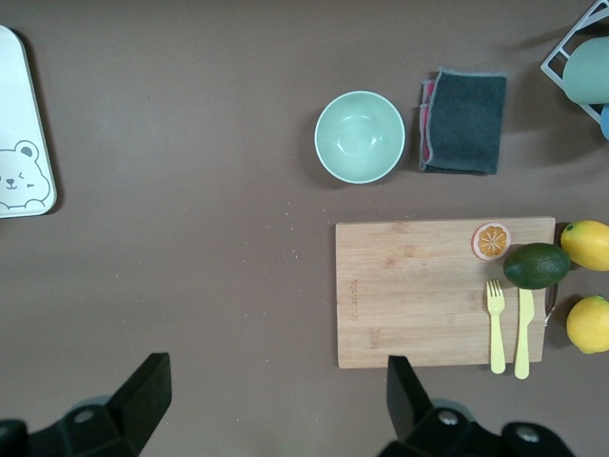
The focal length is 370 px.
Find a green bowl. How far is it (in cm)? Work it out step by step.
Position in the image: (360, 133)
Opposite edges: (360, 91), (360, 183)
Apparent size = 183 - 91 = 92 px
True size ≈ 12.1 cm
Depth = focal length * true size / apparent size = 370 * 12.1 / 92 = 48.7 cm
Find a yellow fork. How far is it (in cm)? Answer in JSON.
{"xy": [496, 302], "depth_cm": 56.2}
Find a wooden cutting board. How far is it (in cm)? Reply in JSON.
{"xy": [411, 278], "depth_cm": 56.7}
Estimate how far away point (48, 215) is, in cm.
57.1
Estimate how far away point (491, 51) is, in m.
0.518
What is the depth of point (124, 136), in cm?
54.7
